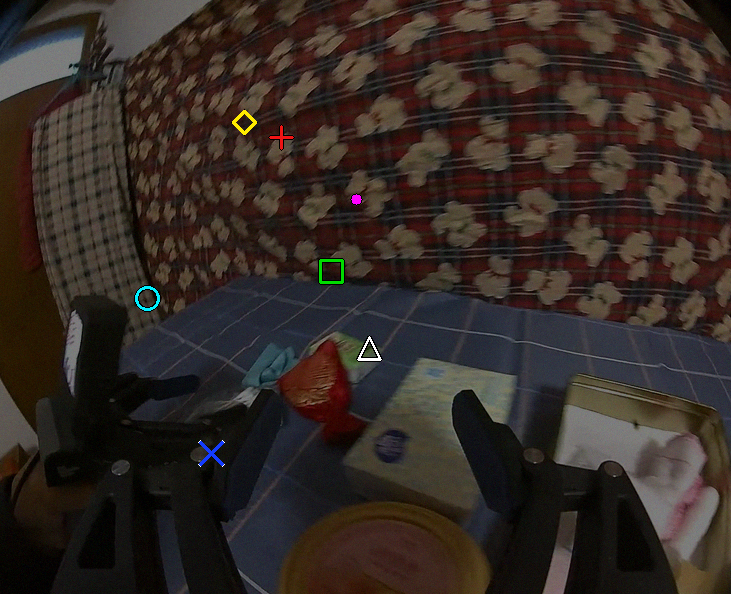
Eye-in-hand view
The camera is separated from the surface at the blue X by 6.9 cm.
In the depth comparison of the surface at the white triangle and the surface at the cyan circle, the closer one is the surface at the white triangle.
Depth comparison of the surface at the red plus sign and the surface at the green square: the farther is the surface at the green square.
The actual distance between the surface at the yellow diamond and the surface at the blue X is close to 58.5 cm.
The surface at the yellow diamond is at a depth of 47.0 cm.
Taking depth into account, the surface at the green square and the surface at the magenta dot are 15.8 cm apart.
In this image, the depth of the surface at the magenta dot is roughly 45.7 cm.
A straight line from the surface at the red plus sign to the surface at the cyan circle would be 77.1 cm long.
